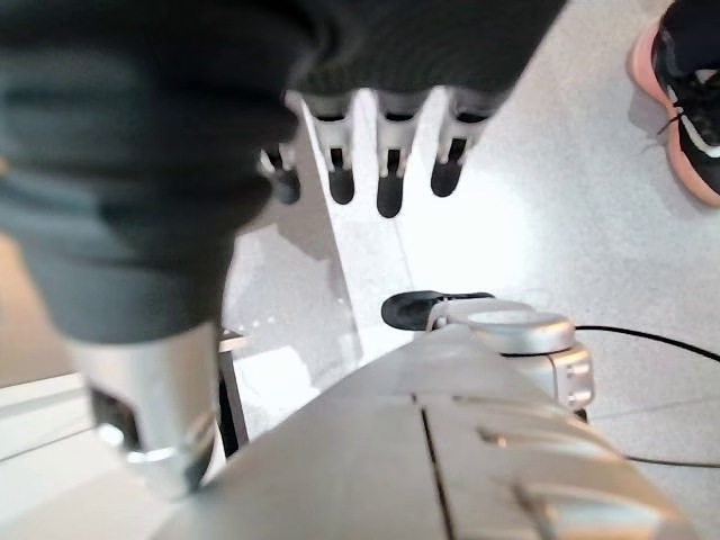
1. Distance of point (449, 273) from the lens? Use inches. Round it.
24 in, roughly.
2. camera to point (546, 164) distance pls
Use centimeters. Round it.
Somewhere near 57 cm.
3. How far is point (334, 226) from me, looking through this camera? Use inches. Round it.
It's roughly 26 in from the lens.
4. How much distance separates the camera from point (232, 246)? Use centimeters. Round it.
7 cm from the camera.
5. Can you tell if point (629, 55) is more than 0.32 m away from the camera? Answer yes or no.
yes
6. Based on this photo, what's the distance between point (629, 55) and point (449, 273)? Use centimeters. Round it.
Just about 42 cm.
